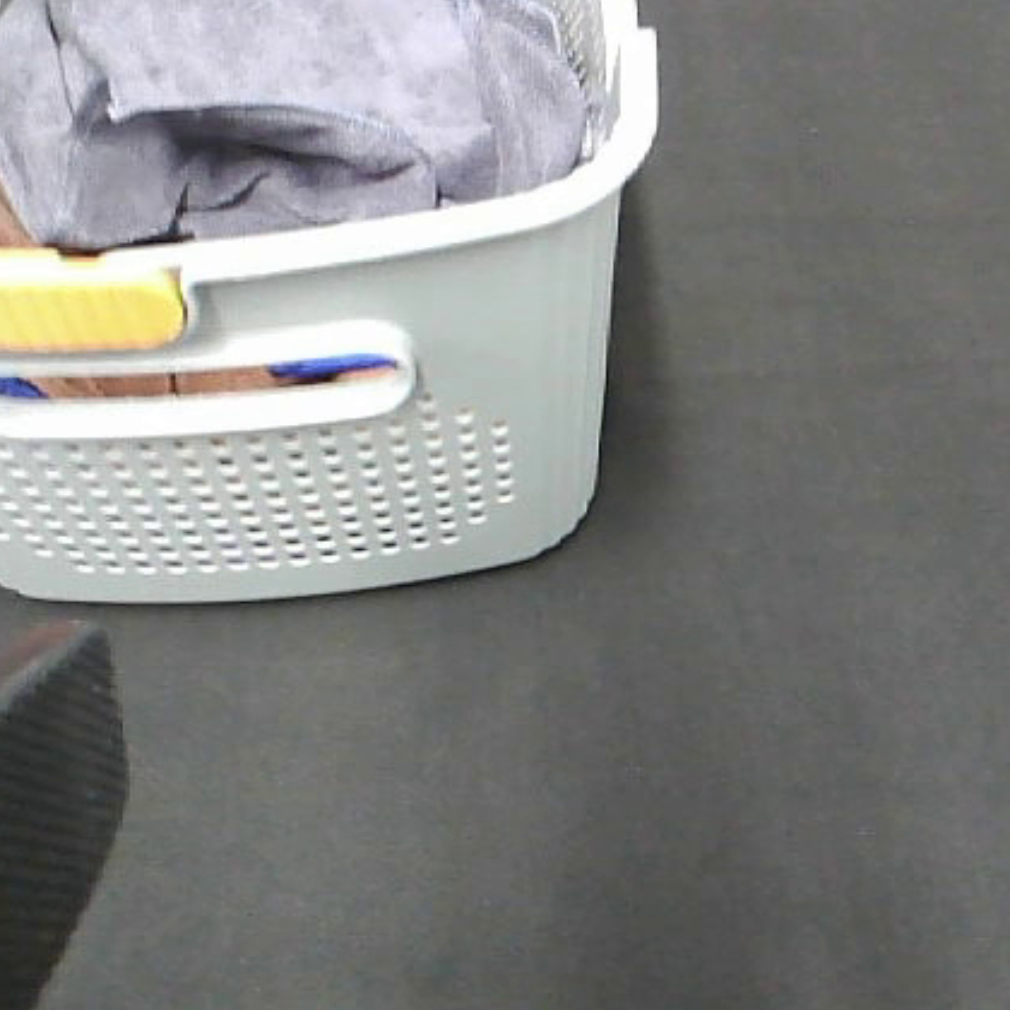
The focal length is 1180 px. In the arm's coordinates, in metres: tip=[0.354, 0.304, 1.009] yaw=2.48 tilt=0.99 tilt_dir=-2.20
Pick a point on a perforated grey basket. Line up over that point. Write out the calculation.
Perforated grey basket: pixel (299, 494)
Going straight down, the gripper lands: below the image
Error right in the image ≈ -0.092 m
Error up in the image ≈ 0.145 m
Image right, in the arm's axes = (cos(yaw), sin(yaw)) = (cos(2.48), sin(2.48)) = (-0.789, 0.614)
Image up, in the arm's axes = (-sin(yaw), cos(yaw)) = (-0.614, -0.789)
Move = error right · image right + error up · image up = -0.092 · (-0.789, 0.614) + 0.145 · (-0.614, -0.789) = (-0.016, -0.171) m
New position = tip + move = (0.354, 0.304) + (-0.016, -0.171) = (0.338, 0.133) m
Distance to move = √((-0.016)² + (-0.171)²) = 0.172 m
Already lined up (within 0.02 m)? 0.172 ≥ 0.02, so no
